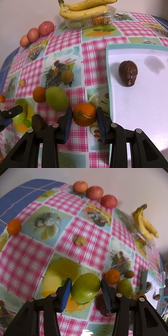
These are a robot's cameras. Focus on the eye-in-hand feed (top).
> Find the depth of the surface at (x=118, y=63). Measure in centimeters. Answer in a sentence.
The camera sees the surface at (x=118, y=63) at a depth of 15.9 cm.
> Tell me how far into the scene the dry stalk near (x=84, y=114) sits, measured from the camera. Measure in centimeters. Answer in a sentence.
The range from the camera to the dry stalk near (x=84, y=114) is 10.4 cm.
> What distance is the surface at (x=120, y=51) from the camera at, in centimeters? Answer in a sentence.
The surface at (x=120, y=51) lies at roughly 15.8 cm from the camera.
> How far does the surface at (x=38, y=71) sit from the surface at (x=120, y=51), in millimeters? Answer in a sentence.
A straight line from the surface at (x=120, y=51) to the surface at (x=38, y=71) would be 223 mm long.
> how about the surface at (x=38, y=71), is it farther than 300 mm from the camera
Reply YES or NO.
NO
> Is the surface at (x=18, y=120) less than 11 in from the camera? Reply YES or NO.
YES
